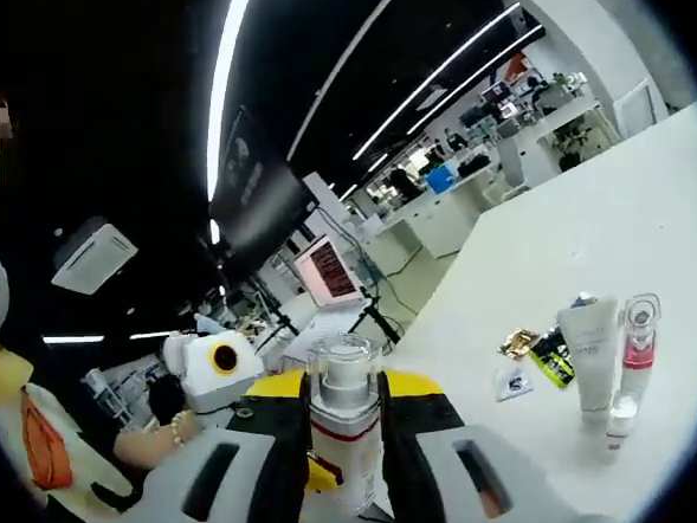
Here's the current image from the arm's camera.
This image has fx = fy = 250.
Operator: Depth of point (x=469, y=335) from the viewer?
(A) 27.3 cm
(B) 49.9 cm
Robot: (B)
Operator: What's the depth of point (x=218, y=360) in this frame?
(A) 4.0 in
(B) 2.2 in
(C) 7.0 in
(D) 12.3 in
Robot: (C)
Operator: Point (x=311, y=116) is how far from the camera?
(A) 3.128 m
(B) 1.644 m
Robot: (A)
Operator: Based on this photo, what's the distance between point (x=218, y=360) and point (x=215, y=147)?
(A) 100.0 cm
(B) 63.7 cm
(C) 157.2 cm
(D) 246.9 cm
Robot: (D)
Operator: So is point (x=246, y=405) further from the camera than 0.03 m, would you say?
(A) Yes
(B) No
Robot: (A)
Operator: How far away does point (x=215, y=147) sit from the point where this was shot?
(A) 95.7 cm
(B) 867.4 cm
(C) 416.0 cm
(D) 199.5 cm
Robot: (D)
